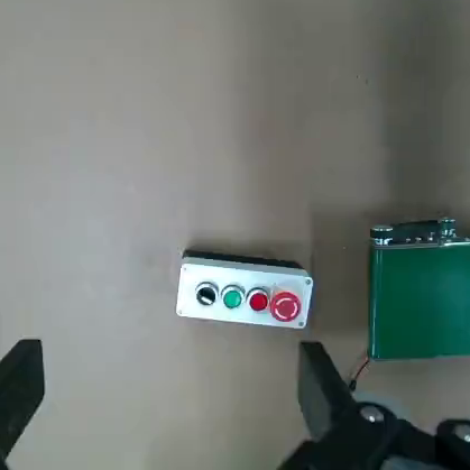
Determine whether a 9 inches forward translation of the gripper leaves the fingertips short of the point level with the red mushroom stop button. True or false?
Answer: true
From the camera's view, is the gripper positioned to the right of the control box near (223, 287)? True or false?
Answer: false
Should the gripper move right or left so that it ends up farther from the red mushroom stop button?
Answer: left
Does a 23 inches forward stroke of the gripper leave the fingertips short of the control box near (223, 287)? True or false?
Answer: false
